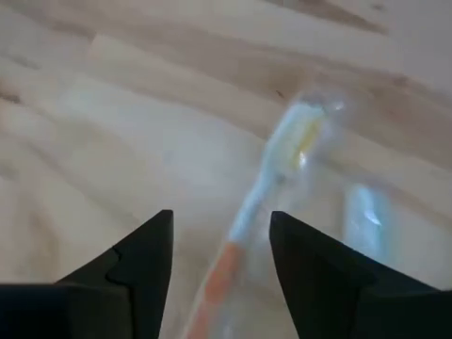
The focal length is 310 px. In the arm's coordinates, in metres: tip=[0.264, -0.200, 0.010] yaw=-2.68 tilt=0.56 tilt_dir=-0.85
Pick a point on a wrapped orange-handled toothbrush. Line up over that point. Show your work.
Wrapped orange-handled toothbrush: pixel (268, 179)
Spot straight below the gripper: (225, 223)
Offset right in the image: about 0.019 m
Offset up in the image: about 0.018 m
Image right, in the arm's axes = (cos(yaw), sin(yaw)) = (cos(-2.68), sin(-2.68)) = (-0.895, -0.445)
Image up, in the arm's axes = (-sin(yaw), cos(yaw)) = (0.445, -0.895)
Move = offset right * image right + offset up * image up = 0.019 * (-0.895, -0.445) + 0.018 * (0.445, -0.895) = (-0.009, -0.025) m
New position = tip + move = (0.264, -0.200) + (-0.009, -0.025) = (0.255, -0.225) m
Distance to move = sqrt((-0.009)^2 + (-0.025)^2) = 0.027 m
Lined up before moving (within 0.02 m)? 0.027 >= 0.02, so no
